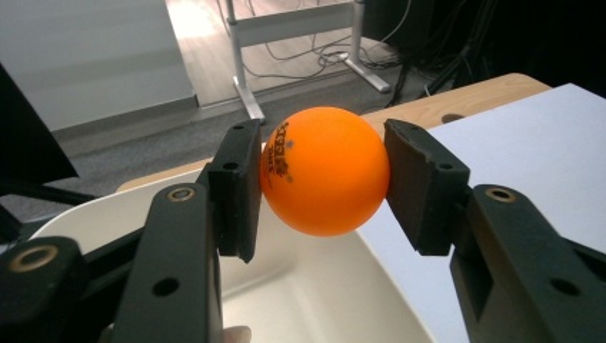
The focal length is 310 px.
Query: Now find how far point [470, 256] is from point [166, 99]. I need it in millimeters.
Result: 1862 mm
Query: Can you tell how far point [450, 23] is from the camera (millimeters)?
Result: 1629 mm
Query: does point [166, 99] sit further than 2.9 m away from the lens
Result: Nope
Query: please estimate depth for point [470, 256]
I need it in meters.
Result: 0.078 m
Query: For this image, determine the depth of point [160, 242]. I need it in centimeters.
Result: 6.1 cm
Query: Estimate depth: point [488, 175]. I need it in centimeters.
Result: 41.2 cm
